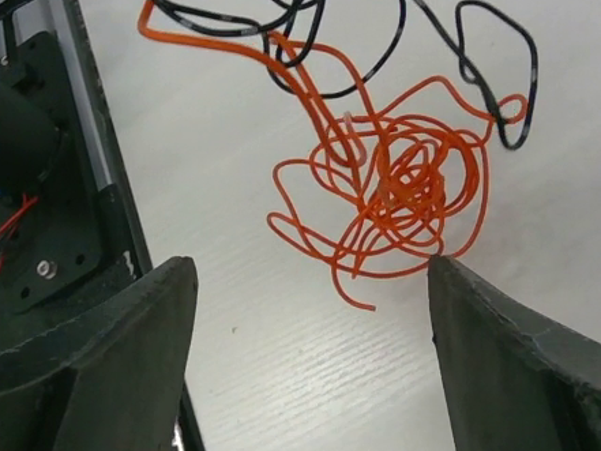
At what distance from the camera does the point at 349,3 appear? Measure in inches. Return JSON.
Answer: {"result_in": 13.1}
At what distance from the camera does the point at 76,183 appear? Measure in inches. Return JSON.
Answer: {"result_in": 13.9}
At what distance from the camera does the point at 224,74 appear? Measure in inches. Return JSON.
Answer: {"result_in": 13.9}
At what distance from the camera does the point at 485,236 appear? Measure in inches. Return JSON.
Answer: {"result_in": 10.3}
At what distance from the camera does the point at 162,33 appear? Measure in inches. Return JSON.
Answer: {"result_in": 15.0}
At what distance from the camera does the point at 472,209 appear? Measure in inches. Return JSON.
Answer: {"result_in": 10.6}
